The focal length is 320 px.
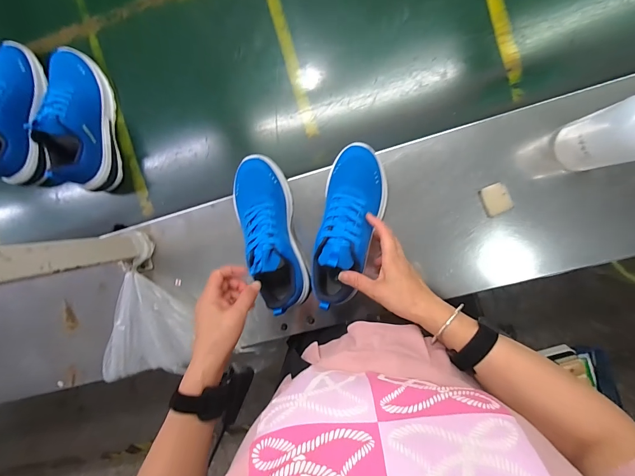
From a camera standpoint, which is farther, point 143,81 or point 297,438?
point 143,81

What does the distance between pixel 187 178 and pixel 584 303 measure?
141.0cm

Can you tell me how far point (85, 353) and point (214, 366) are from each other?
0.421m

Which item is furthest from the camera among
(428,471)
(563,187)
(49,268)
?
(563,187)

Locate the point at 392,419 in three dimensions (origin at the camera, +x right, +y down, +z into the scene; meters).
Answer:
(0.057, 0.138, 0.248)

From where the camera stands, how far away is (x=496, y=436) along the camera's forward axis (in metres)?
0.223

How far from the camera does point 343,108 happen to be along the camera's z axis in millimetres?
570

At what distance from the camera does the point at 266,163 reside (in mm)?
523

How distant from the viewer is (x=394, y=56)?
55.6cm

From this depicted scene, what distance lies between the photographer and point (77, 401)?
1.520 metres

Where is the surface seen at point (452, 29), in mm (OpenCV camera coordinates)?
(224, -346, 540)

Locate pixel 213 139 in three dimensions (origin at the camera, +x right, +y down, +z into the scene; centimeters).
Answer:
(-19.4, -18.4, 60.7)

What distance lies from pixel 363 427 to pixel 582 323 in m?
1.360

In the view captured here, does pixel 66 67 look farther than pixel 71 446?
No

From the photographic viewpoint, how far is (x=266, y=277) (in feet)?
1.732

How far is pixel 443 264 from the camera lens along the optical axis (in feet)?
1.778

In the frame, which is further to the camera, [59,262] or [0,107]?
[0,107]

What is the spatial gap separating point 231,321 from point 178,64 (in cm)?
48.8

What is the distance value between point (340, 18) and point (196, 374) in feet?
1.958

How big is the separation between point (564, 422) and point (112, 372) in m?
0.696

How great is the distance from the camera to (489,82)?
53.9 cm

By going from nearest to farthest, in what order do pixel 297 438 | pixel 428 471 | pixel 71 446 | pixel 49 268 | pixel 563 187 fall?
1. pixel 428 471
2. pixel 297 438
3. pixel 49 268
4. pixel 563 187
5. pixel 71 446

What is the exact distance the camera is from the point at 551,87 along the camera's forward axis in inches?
20.25
